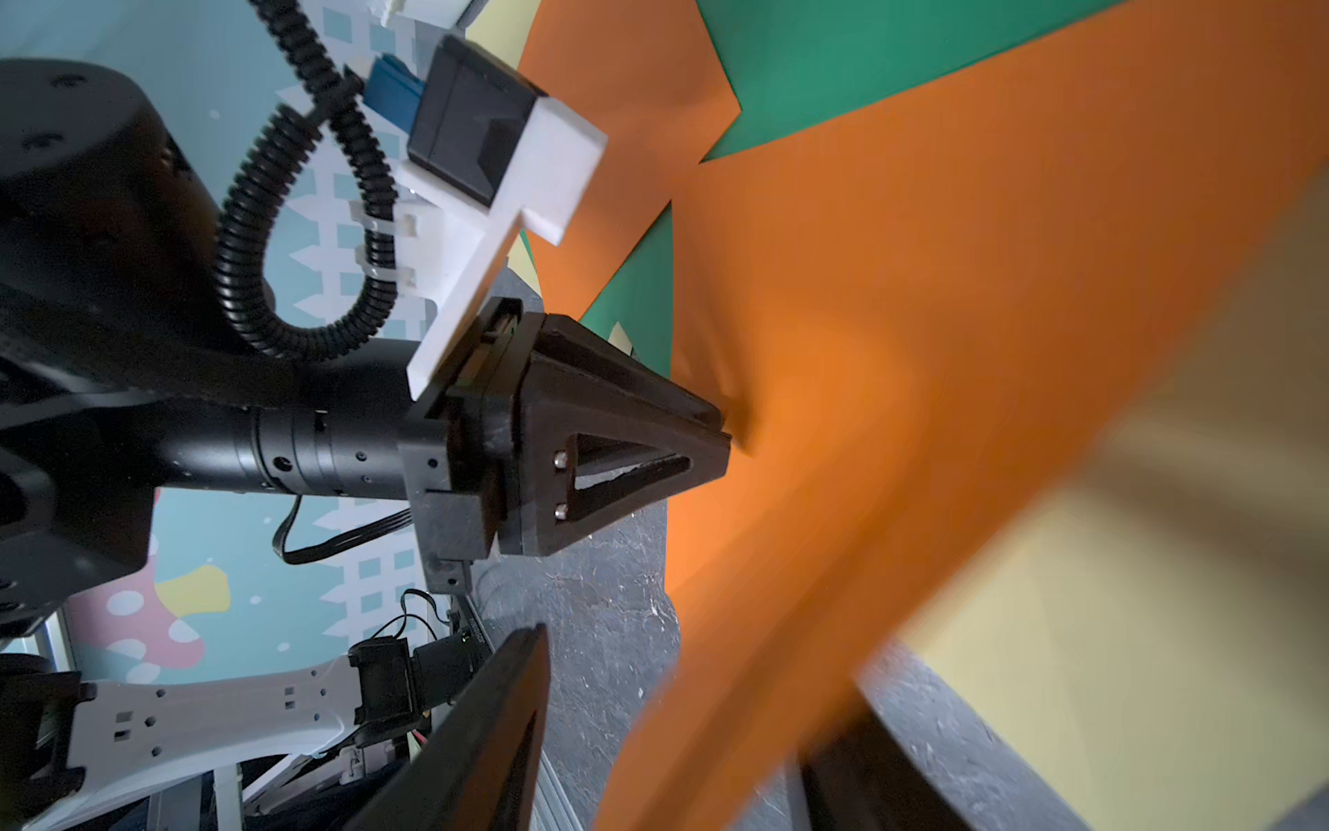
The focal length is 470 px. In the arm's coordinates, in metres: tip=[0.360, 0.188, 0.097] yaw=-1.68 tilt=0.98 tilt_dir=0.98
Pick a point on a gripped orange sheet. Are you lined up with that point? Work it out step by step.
Gripped orange sheet: at (1063, 192)
Spot straight below the gripper: (873, 565)
Error right in the image ≈ 0.042 m
Error up in the image ≈ 0.094 m
Image right, in the arm's axes = (cos(yaw), sin(yaw)) = (cos(-1.68), sin(-1.68)) = (-0.109, -0.994)
Image up, in the arm's axes = (-sin(yaw), cos(yaw)) = (0.994, -0.109)
Move = error right × image right + error up × image up = 0.042 × (-0.109, -0.994) + 0.094 × (0.994, -0.109) = (0.089, -0.052) m
Goal = tip + move = (0.360, 0.188) + (0.089, -0.052) = (0.449, 0.136) m
Distance to move = √(0.089² + (-0.052)²) = 0.103 m
Lined up (within 0.02 m)? 0.103 ≥ 0.02, so no
